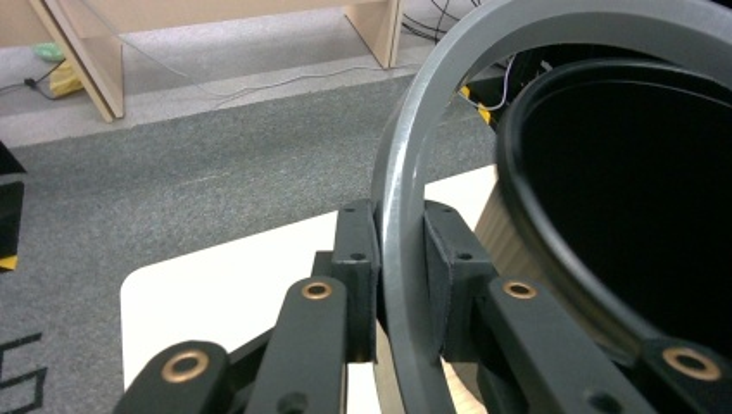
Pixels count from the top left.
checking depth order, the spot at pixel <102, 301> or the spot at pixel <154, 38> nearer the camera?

the spot at pixel <102, 301>

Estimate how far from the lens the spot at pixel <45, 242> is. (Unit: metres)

1.13m

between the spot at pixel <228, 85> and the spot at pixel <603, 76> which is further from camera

the spot at pixel <228, 85>

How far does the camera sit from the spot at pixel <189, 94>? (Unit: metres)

1.59m

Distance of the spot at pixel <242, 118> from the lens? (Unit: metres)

1.52m

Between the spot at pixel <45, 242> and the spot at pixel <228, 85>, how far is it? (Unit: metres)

0.90m

